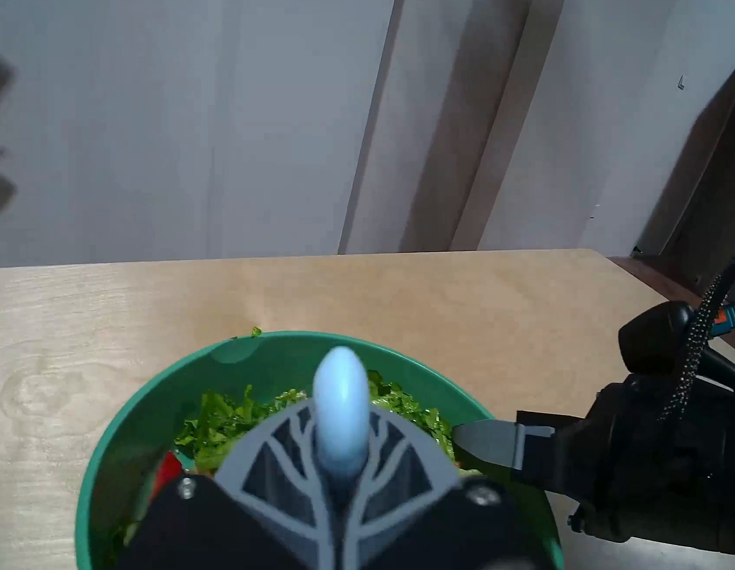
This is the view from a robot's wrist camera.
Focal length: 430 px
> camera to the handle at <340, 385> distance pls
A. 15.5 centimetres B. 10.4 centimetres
B.
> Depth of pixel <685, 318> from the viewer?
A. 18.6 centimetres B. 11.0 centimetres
A.
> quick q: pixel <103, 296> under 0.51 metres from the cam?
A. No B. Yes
B.
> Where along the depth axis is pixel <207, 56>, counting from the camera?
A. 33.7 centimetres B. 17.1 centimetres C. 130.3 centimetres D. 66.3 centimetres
C.
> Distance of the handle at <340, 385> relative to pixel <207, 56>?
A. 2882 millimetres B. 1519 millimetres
B.
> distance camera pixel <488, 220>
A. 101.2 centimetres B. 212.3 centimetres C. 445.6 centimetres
B.
